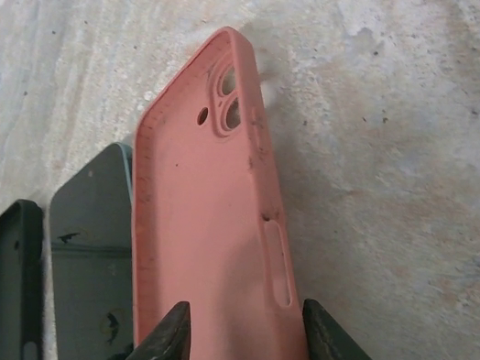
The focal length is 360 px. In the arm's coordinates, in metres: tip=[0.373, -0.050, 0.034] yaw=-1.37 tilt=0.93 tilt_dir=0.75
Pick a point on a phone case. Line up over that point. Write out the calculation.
Phone case: at (210, 236)
Going straight down, the gripper lands at: (248, 320)
Gap right in the picture ~ -0.018 m
Gap up in the picture ~ 0.025 m
Picture right, in the arm's axes = (cos(yaw), sin(yaw)) = (cos(-1.37), sin(-1.37)) = (0.199, -0.980)
Picture up, in the arm's axes = (-sin(yaw), cos(yaw)) = (0.980, 0.199)
Move = gap right * picture right + gap up * picture up = -0.018 * (0.199, -0.980) + 0.025 * (0.980, 0.199) = (0.021, 0.023) m
Goal = tip + move = (0.373, -0.050) + (0.021, 0.023) = (0.394, -0.027) m
Length of the move = sqrt(0.021**2 + 0.023**2) = 0.031 m
Lined up before moving (within 0.02 m)? 0.031 >= 0.02, so no
